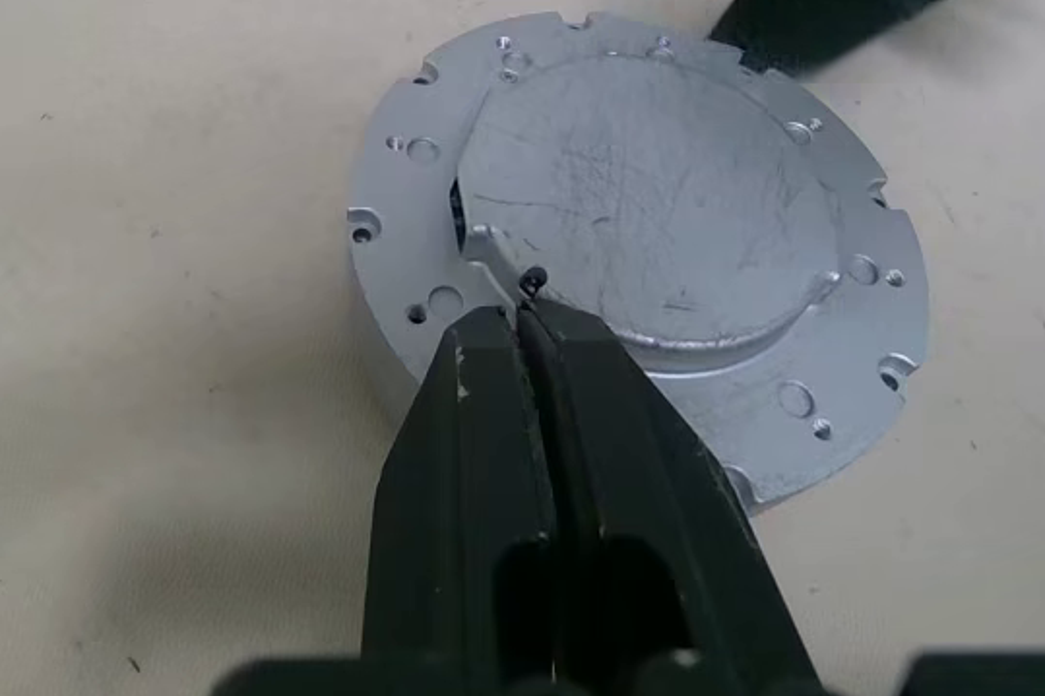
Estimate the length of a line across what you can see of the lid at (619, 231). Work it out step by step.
Actual size ≈ 9.1 cm
Opposite edges: (366, 129), (926, 355)
Size in the image = √((926 - 366)² + (355 - 129)²) = 604 px
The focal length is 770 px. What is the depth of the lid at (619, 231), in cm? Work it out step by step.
Distance = focal length × actual size / size in the image = 770 × 9.1 / 604 = 11.6 cm
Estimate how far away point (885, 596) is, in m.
0.121
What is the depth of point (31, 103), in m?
0.145
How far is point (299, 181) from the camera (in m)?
0.146
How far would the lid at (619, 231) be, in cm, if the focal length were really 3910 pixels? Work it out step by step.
Distance = focal length × actual size / size in the image = 3910 × 9.1 / 604 = 58.9 cm
